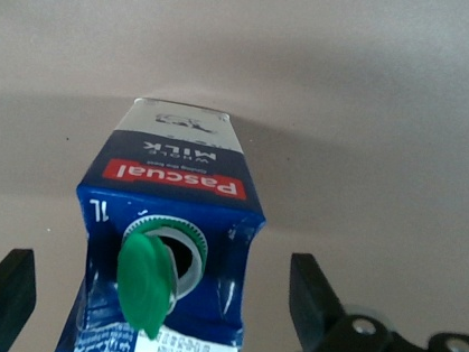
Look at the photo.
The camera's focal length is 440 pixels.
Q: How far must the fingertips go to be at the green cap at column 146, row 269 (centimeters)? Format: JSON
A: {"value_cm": 3.5}
